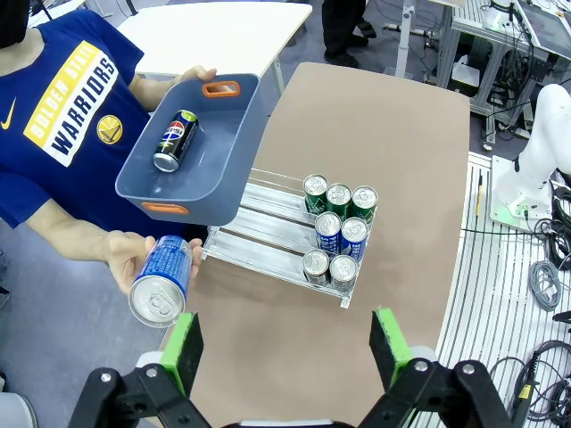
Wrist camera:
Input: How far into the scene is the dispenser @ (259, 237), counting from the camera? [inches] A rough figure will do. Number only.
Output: 30
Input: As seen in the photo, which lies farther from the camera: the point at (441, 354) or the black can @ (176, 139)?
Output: point at (441, 354)
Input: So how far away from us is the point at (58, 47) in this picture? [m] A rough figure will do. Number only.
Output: 0.47
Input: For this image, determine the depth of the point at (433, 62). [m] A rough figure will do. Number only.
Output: 2.22
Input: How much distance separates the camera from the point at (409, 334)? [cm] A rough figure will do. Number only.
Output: 63
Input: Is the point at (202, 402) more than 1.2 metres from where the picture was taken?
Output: nope
